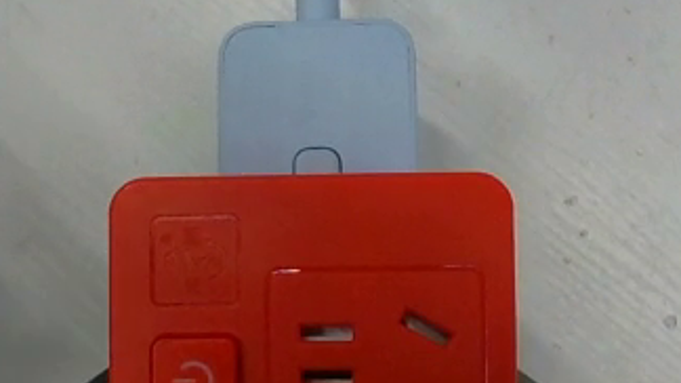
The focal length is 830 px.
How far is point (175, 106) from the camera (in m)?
0.243
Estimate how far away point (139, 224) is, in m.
0.121
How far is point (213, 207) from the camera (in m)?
0.120
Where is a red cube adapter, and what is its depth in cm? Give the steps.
Location: (316, 379)
Endpoints: (110, 382), (515, 377)
Size in the image = √((515 - 110)² + (382 - 377)²) = 405 px
True size ≈ 5.8 cm
Distance from the camera = focal length · true size / size in the image = 830 · 5.8 / 405 = 11.9 cm
